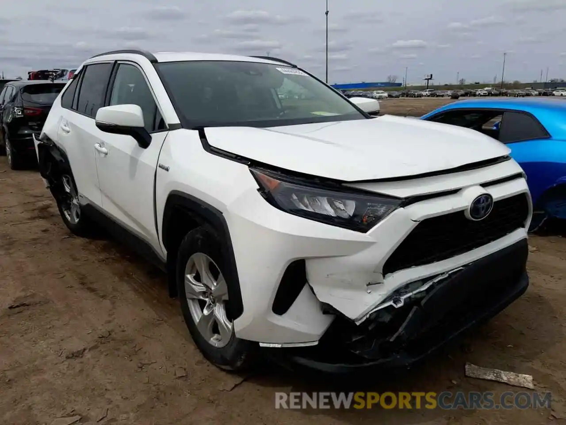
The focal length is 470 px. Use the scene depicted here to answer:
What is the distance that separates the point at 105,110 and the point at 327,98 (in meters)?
1.72

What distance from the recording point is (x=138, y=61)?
346cm

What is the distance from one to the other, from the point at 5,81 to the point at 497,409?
14125 millimetres

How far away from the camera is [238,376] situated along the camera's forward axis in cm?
265

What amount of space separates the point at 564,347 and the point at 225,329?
2096 millimetres

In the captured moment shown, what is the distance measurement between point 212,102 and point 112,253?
2212 millimetres

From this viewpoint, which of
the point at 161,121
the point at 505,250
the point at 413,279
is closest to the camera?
the point at 413,279

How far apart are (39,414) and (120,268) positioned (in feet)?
6.36

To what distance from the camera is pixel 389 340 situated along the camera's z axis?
2072 millimetres

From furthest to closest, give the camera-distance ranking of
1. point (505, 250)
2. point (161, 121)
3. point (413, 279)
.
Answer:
point (161, 121) → point (505, 250) → point (413, 279)

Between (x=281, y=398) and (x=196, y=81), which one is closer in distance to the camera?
(x=281, y=398)

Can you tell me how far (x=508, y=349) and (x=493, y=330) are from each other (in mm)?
221

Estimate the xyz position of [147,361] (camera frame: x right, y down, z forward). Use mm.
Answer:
(-816, 890, 2830)

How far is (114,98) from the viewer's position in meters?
3.80

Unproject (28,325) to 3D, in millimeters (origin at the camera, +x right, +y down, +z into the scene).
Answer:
(-1760, 783, 3268)

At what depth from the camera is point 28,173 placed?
30.0 ft

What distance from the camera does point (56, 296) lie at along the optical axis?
3.71 meters

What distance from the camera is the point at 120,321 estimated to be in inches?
130

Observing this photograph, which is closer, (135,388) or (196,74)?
(135,388)

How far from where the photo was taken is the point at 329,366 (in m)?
2.12

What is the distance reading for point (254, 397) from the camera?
8.19 ft

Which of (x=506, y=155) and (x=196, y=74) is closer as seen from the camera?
(x=506, y=155)

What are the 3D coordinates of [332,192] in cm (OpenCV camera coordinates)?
(22, -9, 205)
